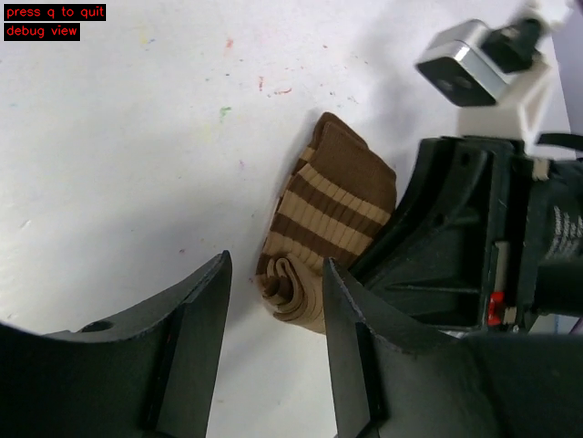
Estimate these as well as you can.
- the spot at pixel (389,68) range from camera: 28 cm
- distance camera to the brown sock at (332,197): 21 cm
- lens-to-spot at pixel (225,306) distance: 14 cm
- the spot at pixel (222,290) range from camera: 13 cm
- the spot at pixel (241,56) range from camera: 20 cm
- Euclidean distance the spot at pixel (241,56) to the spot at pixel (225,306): 14 cm
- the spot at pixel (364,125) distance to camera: 26 cm
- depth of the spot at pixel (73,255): 15 cm
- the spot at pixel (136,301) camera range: 17 cm
